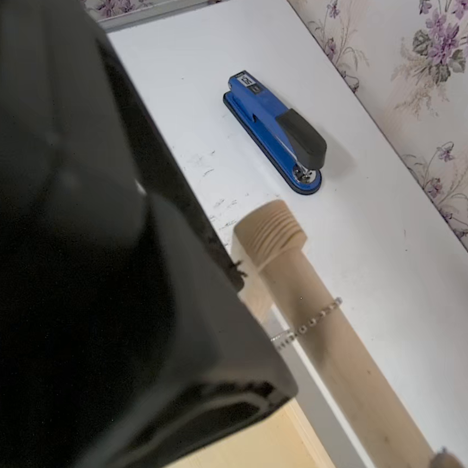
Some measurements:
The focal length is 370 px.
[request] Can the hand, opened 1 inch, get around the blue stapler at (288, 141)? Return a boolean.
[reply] False
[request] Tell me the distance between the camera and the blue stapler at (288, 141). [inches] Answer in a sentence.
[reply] In camera coordinates, the blue stapler at (288, 141) has a depth of 15.5 inches.
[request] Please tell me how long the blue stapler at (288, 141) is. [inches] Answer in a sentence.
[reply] The real-world length of the blue stapler at (288, 141) comes to approximately 5.9 inches.
